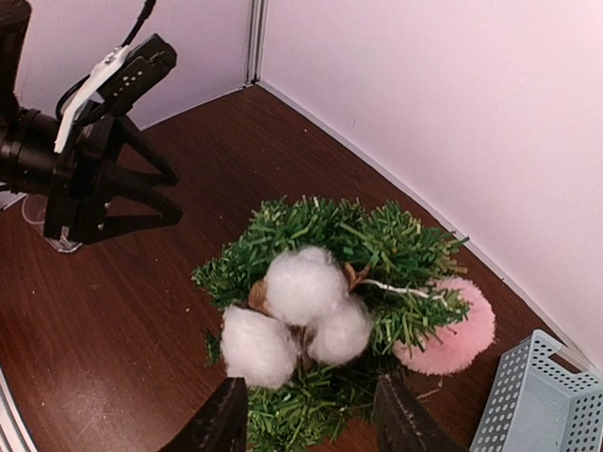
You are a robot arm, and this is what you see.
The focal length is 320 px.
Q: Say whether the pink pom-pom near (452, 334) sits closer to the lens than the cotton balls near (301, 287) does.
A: No.
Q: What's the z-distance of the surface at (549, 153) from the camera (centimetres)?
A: 36.4 centimetres.
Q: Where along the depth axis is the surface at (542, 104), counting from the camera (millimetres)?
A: 339 millimetres.
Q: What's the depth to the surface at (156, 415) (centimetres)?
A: 29.5 centimetres.
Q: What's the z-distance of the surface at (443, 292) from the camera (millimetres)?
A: 130 millimetres.
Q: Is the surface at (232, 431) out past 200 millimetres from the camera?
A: No.
